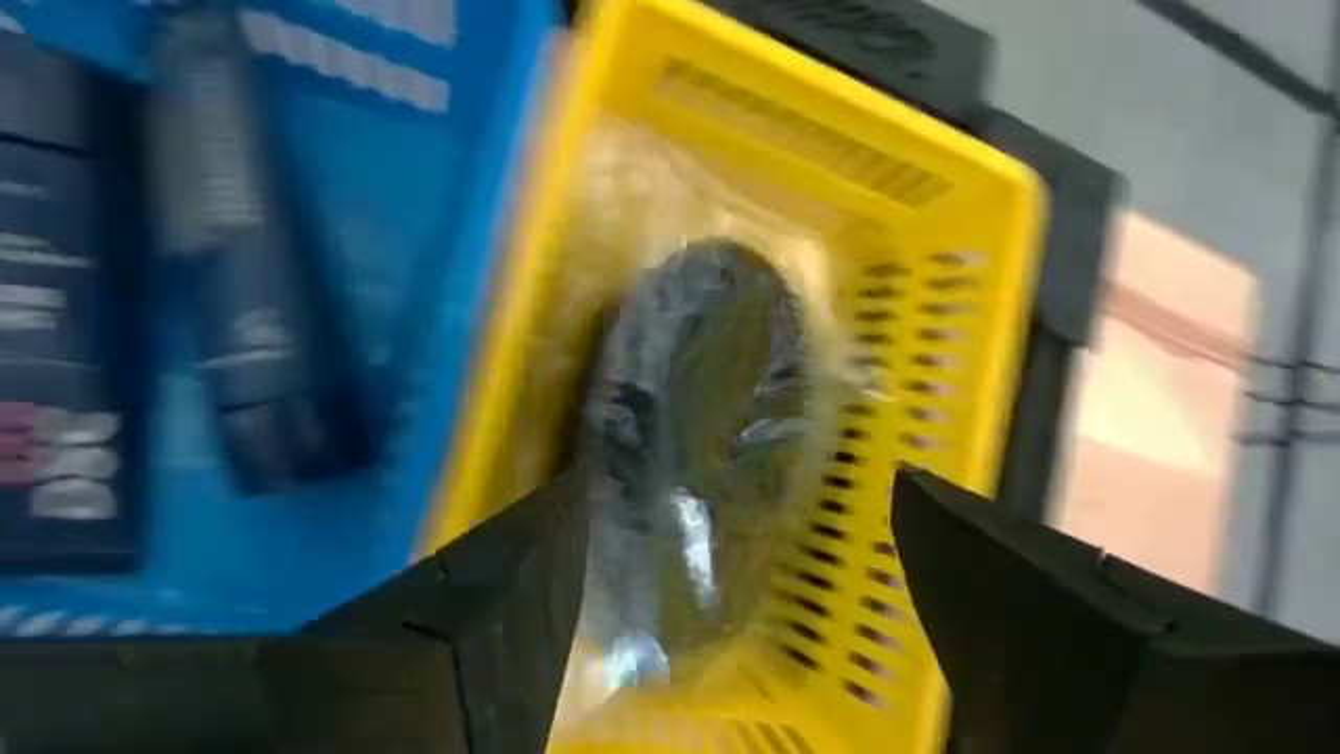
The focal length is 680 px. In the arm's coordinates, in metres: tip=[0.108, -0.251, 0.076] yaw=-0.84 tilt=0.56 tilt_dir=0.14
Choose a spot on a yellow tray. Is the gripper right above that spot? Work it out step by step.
Yellow tray: pixel (830, 688)
Where the gripper would land: (655, 480)
Gap right in the picture ~ 0.050 m
Gap up in the picture ~ -0.053 m
Picture right, in the arm's axes = (cos(yaw), sin(yaw)) = (cos(-0.84), sin(-0.84)) = (0.667, -0.745)
Picture up, in the arm's axes = (-sin(yaw), cos(yaw)) = (0.745, 0.667)
Move = gap right * picture right + gap up * picture up = 0.050 * (0.667, -0.745) + (-0.053) * (0.745, 0.667) = (-0.006, -0.073) m
New position = tip + move = (0.108, -0.251) + (-0.006, -0.073) = (0.102, -0.324) m
Distance to move = sqrt((-0.006)**2 + (-0.073)**2) = 0.073 m
Lined up (within 0.02 m)? 0.073 >= 0.02, so no
